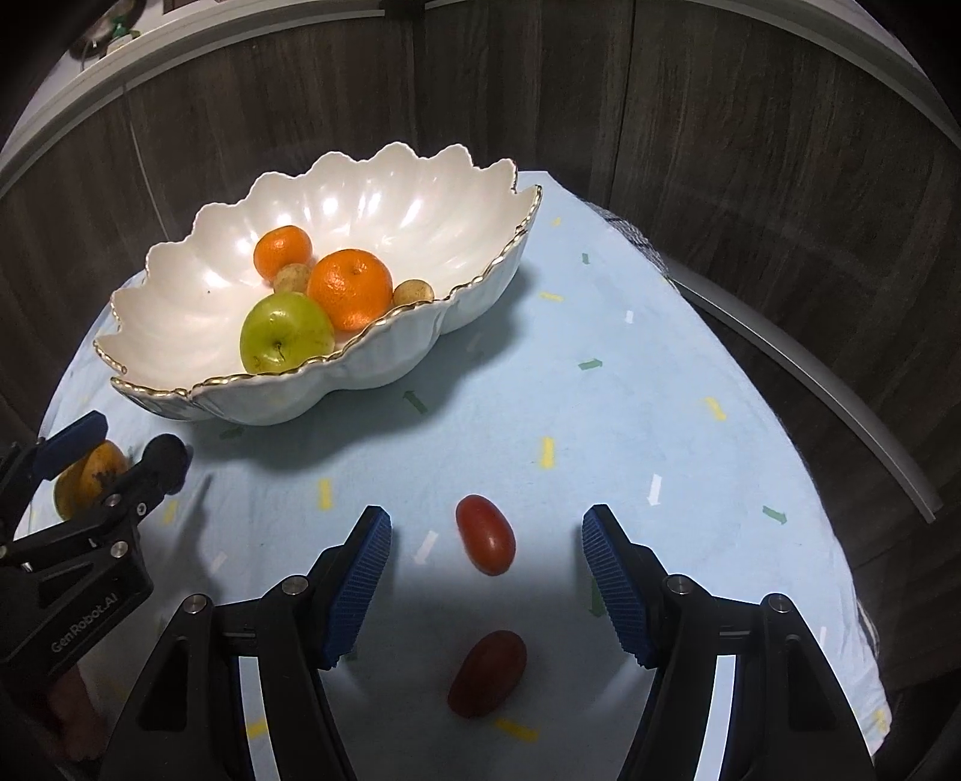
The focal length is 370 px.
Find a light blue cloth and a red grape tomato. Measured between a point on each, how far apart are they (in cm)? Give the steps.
Light blue cloth: pixel (630, 421), depth ≈ 16.4 cm
Red grape tomato: pixel (485, 541), depth ≈ 12.2 cm
Difference in the image plane ≈ 7.9 cm
Depth difference = 16.4 − 12.2 = 4.2 cm
Distance = √(difference in the image plane² + depth difference²) = √(7.9² + 4.2²) = 8.9 cm
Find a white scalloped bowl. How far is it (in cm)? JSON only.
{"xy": [181, 336], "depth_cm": 18.3}
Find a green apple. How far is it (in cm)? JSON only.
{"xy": [283, 340], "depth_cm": 14.0}
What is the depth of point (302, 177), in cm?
25.0
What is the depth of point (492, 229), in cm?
20.7
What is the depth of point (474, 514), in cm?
12.8
